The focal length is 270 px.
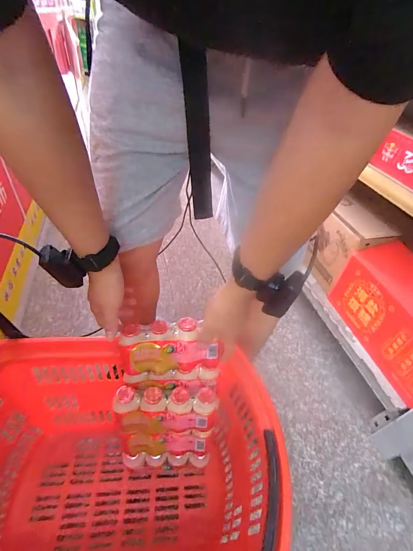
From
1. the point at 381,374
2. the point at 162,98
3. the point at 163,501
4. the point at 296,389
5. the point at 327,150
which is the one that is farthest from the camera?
the point at 296,389

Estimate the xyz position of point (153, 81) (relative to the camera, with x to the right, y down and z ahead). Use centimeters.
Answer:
(-6.9, -25.4, 36.0)

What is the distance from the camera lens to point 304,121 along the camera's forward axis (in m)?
0.23

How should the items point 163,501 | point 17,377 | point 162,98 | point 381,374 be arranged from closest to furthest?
point 162,98
point 17,377
point 163,501
point 381,374

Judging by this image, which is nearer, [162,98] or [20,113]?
[20,113]

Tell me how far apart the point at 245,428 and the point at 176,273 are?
712mm

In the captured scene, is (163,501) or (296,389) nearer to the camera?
(163,501)

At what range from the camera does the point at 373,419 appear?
0.75 meters

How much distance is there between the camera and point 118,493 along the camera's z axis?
1.865ft

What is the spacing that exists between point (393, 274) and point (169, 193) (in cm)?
61.9

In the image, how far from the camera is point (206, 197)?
16.65 inches

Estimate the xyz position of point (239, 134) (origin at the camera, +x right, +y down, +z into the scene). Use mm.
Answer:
(45, -192, 373)

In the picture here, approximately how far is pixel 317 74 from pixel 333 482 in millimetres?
819

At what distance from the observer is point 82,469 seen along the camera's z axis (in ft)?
1.97

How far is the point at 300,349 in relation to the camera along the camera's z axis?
91.8cm

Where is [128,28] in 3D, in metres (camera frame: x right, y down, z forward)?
(-0.097, -0.310, 0.345)

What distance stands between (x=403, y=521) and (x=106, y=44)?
106.4 centimetres

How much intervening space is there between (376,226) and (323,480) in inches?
26.29

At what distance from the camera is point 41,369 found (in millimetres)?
502

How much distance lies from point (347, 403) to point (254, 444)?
0.49 m

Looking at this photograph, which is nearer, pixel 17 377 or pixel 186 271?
pixel 17 377

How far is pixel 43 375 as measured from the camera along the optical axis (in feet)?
1.67

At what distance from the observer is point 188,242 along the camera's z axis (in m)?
1.26
